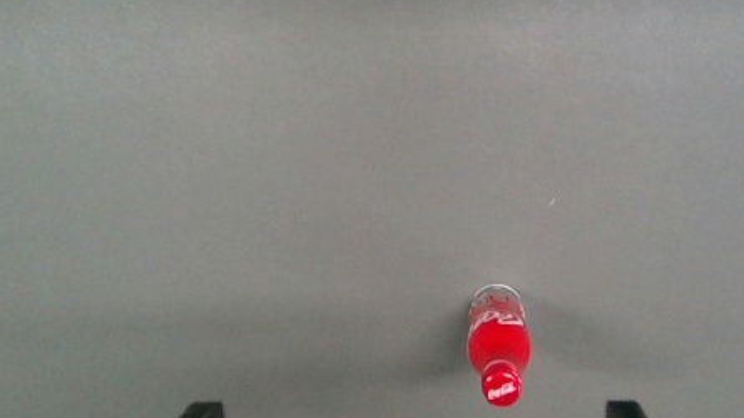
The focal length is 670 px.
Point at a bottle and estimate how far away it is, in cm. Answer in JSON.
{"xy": [499, 340], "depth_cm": 54.6}
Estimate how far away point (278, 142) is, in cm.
61.9
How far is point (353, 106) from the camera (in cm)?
61.4
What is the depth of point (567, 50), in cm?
60.4
